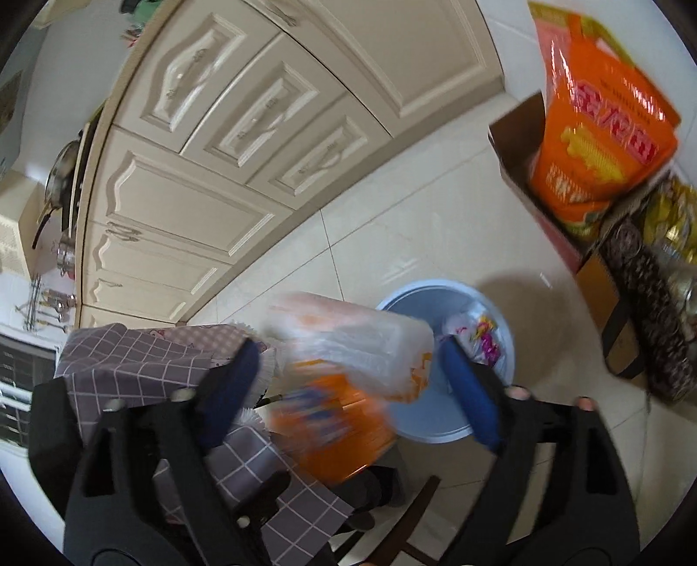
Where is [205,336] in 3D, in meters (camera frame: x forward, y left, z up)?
(0.506, 0.311, -0.147)

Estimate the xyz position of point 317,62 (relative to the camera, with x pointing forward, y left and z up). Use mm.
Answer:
(462, 72, 453)

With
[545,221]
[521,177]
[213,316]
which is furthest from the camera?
[213,316]

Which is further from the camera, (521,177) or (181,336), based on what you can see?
(521,177)

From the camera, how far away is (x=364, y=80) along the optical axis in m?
0.531

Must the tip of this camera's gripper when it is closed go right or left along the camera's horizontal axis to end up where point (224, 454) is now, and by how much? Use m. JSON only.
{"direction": "left", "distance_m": 0.121}

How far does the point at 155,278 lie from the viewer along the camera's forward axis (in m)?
0.980

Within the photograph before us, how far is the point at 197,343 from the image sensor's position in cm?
47.6

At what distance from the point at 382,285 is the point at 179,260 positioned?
81.0 cm

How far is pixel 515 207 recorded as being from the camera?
0.562 meters

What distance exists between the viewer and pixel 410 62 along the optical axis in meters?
0.499

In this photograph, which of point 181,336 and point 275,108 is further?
point 275,108

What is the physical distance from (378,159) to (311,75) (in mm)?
363

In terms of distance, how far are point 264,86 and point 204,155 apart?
24.8cm

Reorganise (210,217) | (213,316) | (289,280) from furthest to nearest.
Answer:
1. (213,316)
2. (289,280)
3. (210,217)

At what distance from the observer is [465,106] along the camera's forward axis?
657 mm

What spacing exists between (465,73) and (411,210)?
1.453 ft

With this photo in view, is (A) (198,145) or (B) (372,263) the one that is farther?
(B) (372,263)

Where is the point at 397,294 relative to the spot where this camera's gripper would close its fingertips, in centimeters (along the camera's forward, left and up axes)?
(28.1, -7.1, -0.4)

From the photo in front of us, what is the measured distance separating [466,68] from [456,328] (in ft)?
2.215

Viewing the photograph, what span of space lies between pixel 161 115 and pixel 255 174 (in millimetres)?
333

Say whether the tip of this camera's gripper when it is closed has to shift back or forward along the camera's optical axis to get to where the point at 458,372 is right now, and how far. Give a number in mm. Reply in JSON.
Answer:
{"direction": "back", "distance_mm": 30}

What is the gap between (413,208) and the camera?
0.735 m

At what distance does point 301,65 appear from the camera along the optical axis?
1.506ft

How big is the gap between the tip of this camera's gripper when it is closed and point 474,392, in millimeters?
64

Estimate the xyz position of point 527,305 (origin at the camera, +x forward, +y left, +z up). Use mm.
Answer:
(502, -395, -84)

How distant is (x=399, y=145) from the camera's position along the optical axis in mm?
761
